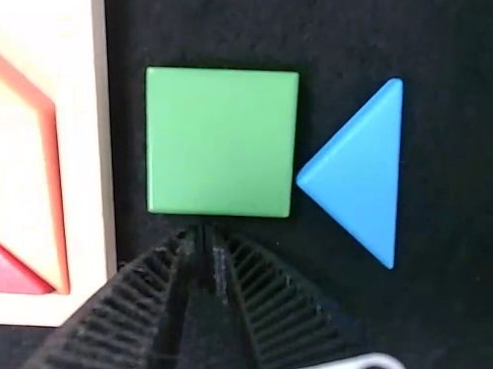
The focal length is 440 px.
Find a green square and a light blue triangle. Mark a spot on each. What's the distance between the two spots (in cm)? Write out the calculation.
Green square: at (218, 141), depth ≈ 11.1 cm
Light blue triangle: at (358, 173), depth ≈ 11.2 cm
Difference in the image plane ≈ 3.6 cm
Depth difference = 11.2 - 11.1 = 0.1 cm
Distance = √(difference in the image plane² + depth difference²) = √(3.6² + 0.1²) = 3.6 cm
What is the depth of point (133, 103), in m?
0.118
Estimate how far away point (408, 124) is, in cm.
11.8
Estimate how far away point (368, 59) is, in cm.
11.4
